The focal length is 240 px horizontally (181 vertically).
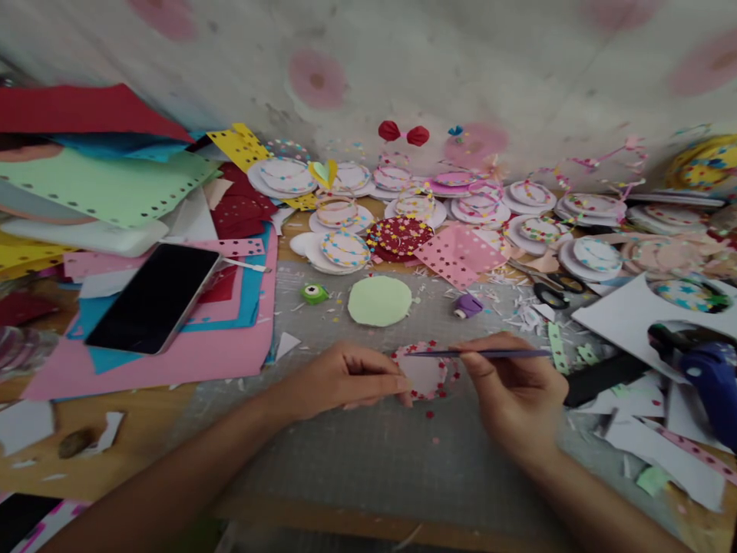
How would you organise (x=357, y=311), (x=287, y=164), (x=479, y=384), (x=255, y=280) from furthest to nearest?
(x=287, y=164)
(x=255, y=280)
(x=357, y=311)
(x=479, y=384)

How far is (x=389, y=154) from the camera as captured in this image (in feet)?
1.30

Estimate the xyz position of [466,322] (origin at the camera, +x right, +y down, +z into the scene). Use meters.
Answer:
(0.121, 0.075, 0.290)

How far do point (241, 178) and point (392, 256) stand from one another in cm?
28.9

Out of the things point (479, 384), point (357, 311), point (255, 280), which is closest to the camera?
point (479, 384)

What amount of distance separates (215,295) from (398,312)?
9.19 inches

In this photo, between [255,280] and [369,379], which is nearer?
[369,379]

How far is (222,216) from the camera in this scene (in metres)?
0.37

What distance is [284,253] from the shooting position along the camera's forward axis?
0.37m

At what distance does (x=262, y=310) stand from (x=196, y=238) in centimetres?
16.1

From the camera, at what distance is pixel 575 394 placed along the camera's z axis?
216 mm

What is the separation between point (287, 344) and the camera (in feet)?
0.94

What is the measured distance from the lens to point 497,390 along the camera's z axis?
164 millimetres

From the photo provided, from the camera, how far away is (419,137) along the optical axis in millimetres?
336

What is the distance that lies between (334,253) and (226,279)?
0.501ft

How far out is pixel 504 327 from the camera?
28.2 centimetres

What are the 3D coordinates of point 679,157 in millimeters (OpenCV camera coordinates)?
(444, -225, 308)

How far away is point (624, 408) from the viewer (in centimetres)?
22.2

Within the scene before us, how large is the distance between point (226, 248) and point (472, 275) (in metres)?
0.33

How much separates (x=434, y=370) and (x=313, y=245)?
0.805ft

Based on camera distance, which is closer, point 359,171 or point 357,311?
point 357,311

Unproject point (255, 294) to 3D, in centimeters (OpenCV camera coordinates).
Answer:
(-14.2, 3.1, 32.4)

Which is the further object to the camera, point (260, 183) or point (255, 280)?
point (260, 183)
